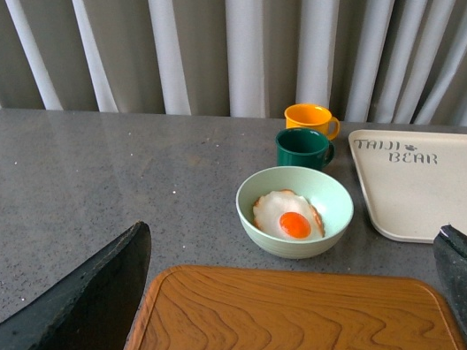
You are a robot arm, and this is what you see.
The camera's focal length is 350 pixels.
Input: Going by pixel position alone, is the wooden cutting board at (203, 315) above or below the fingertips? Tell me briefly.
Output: The wooden cutting board at (203, 315) appears below the fingertips in the image.
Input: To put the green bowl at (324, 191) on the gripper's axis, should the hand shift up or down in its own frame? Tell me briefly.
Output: Move the gripper down.
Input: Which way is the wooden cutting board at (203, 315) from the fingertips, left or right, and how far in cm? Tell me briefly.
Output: It comes to 6 cm to the left.
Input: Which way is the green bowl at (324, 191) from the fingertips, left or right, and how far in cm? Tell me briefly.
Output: It comes to 7 cm to the right.
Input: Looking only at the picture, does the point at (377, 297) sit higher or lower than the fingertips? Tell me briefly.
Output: The point at (377, 297) is lower in the picture.
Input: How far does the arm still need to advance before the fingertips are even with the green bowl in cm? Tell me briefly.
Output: Around 29 cm forward.
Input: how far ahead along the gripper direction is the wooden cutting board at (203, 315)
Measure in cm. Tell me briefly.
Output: Estimated 13 cm.
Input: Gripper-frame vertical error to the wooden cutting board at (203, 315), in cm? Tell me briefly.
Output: Move 22 cm down.
